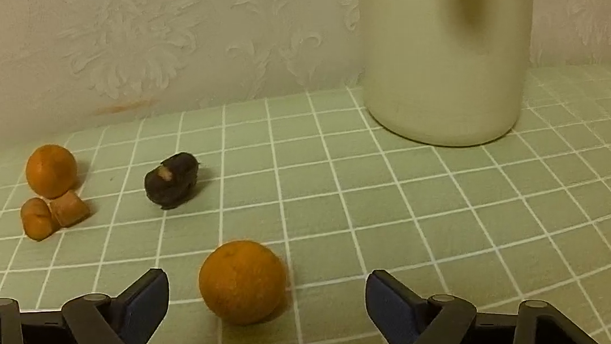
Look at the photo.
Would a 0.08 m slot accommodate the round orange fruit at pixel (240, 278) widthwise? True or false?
true
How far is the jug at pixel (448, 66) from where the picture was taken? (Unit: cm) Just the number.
24.5
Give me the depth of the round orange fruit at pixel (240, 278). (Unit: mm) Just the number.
182
